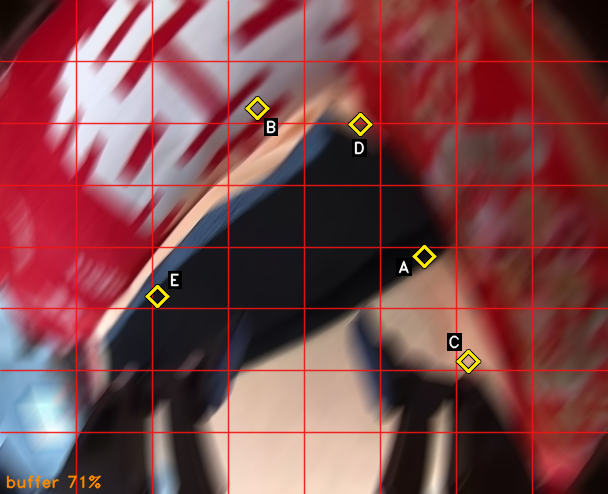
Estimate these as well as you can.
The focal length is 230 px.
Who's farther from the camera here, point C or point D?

Point D

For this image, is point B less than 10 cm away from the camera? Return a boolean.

False

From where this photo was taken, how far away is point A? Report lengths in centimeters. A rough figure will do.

13 cm

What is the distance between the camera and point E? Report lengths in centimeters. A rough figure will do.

29 cm

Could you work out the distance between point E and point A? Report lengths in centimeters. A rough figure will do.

32 cm

